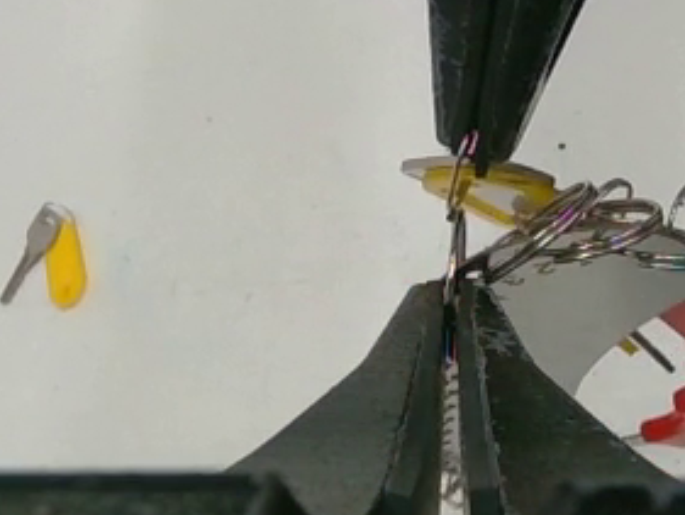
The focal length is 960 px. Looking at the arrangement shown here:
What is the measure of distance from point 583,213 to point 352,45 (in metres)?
0.309

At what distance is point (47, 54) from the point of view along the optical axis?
0.556 meters

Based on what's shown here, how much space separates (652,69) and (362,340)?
0.519 ft

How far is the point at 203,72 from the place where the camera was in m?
0.486

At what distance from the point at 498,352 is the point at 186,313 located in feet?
1.129

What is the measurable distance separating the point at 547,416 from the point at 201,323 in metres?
0.356

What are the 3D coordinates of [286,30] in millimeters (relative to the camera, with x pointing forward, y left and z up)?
(466, 27, 110)

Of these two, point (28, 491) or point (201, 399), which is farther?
point (201, 399)

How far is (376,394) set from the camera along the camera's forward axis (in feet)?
0.329

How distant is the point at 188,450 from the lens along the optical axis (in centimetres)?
42.2

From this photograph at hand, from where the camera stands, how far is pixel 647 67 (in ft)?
1.182

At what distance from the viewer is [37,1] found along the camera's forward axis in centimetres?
57.7

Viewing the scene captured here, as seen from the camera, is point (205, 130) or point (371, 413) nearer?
point (371, 413)

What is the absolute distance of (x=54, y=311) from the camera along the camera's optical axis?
489mm

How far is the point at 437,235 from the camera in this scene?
38.8 centimetres

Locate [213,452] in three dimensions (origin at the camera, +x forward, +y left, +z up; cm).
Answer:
(41.4, 5.3, -8.1)

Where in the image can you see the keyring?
[600, 228]

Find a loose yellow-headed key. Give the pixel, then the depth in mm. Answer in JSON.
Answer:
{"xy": [54, 259], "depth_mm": 497}

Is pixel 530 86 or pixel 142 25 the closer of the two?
pixel 530 86
